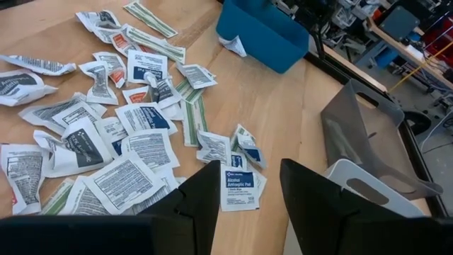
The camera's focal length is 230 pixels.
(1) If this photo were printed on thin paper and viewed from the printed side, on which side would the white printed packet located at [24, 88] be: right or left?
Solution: left
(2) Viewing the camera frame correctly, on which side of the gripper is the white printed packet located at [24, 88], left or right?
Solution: left
